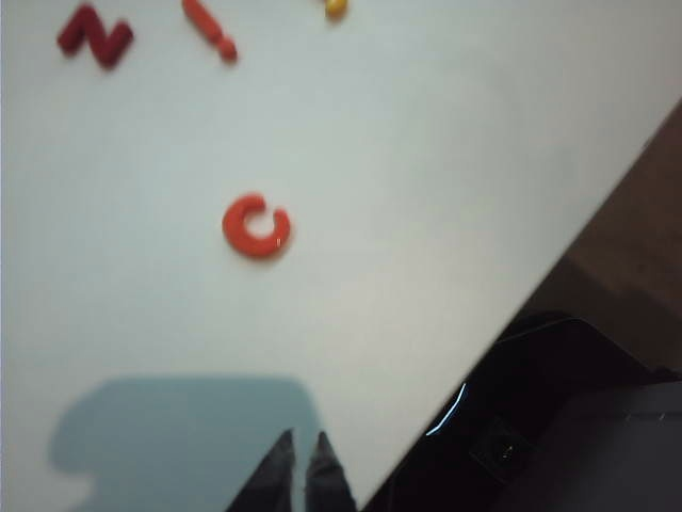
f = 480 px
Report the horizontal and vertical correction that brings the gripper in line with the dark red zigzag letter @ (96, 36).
9.1 centimetres to the left; 6.3 centimetres up
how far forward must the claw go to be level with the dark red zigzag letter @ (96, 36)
14.1 centimetres
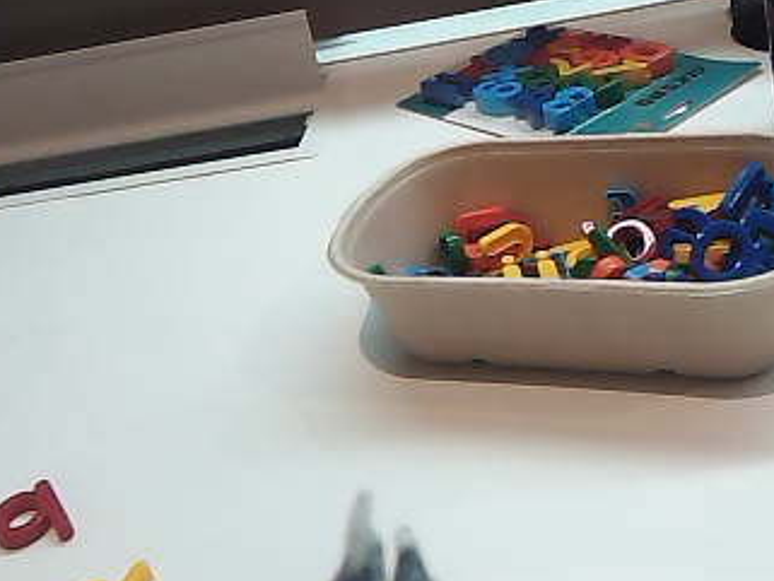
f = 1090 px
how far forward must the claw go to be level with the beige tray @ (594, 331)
21.8 centimetres
